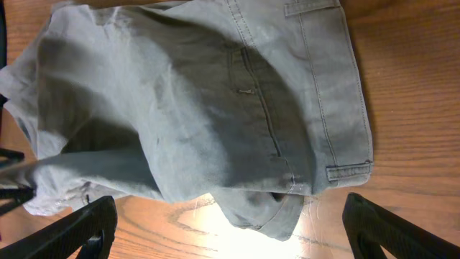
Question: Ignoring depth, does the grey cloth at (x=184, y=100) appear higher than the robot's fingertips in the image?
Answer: Yes.

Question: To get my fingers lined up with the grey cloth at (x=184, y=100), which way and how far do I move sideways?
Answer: It comes to 33 mm to the left.

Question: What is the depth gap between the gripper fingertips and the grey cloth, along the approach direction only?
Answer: Still 99 mm.

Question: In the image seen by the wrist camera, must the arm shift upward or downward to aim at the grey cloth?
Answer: The gripper should go up.

